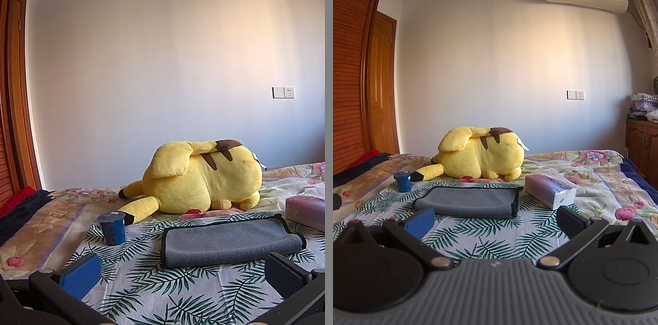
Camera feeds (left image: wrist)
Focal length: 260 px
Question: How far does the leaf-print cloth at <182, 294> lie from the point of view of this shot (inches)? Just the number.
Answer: 15.2

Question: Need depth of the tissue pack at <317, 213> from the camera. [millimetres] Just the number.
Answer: 532

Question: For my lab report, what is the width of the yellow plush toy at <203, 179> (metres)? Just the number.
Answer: 0.205

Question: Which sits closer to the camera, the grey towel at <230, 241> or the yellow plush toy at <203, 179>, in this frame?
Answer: grey towel

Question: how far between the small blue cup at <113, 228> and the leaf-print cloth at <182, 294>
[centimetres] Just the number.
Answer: 24.2

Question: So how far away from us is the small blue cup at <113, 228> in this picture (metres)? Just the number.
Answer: 0.549

